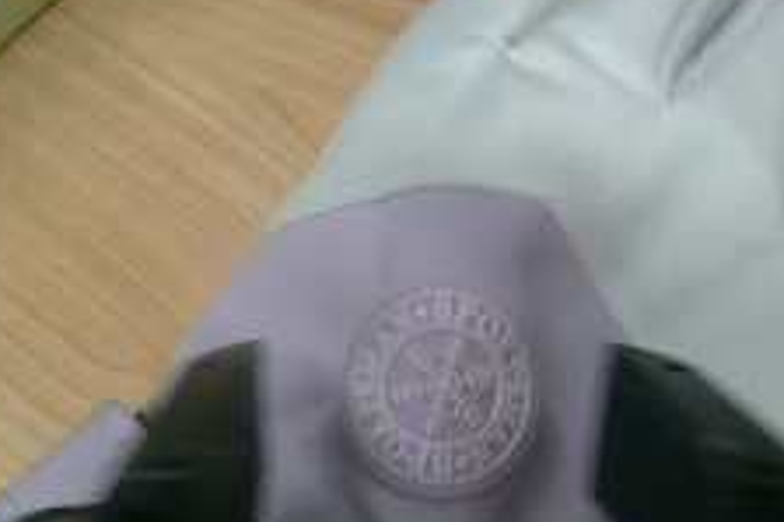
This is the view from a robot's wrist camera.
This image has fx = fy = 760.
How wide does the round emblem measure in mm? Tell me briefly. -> Edge to edge, the round emblem spans 27 mm.
